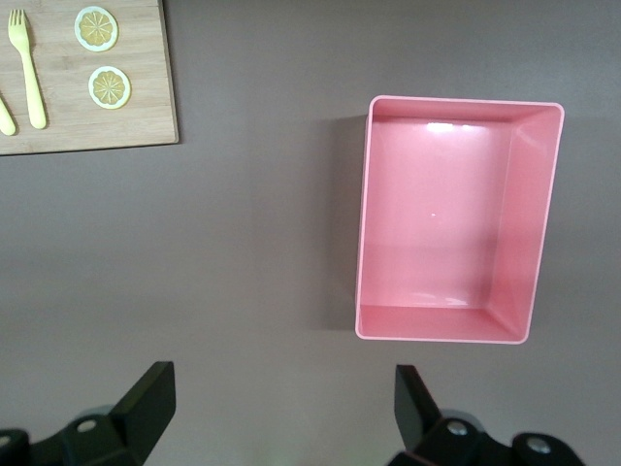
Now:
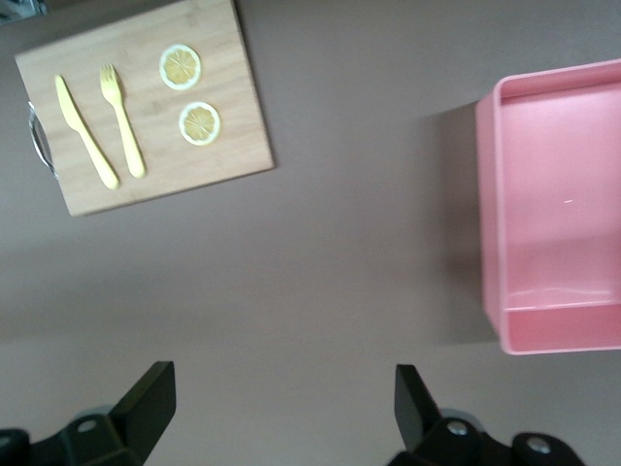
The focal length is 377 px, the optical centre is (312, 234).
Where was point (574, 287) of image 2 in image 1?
[431, 291]
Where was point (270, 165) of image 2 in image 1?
[175, 140]
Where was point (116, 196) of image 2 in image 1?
[13, 144]
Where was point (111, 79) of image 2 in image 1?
[20, 24]
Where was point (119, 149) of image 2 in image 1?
[21, 97]
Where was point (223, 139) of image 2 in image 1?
[131, 106]
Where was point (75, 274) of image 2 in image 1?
out of view
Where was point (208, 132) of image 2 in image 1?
[116, 97]
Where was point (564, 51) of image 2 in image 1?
[443, 86]
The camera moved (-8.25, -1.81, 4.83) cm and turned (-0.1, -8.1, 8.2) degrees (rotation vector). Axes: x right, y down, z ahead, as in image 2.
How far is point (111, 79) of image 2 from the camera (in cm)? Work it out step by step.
Match in image 1: (20, 24)
Lens distortion: small
Without the rotation = (20, 24) rotated by (0.1, 8.1, -8.2) degrees = (74, 79)
Parallax in x = 74 − 111 = -37 px
Pixels from centre = 74 − 312 = -238 px
Depth = (focal length × move right − pixels from centre × move ahead) / parallax = (377 × (-8.25) − (-238) × 4.83) / (-37) = (-3110.25 − (-1149.54)) / (-37) = -1960.71 / (-37) = 53.0 cm
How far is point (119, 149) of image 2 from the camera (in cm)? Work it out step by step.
Match in image 1: (21, 97)
Lens distortion: small
Without the rotation = (21, 97) rotated by (0.1, 8.1, -8.2) degrees = (83, 144)
Parallax in x = 83 − 119 = -36 px
Pixels from centre = 83 − 312 = -229 px
Depth = (focal length × move right − pixels from centre × move ahead) / parallax = (377 × (-8.25) − (-229) × 4.83) / (-36) = (-3110.25 − (-1106.07)) / (-36) = -2004.18 / (-36) = 55.7 cm
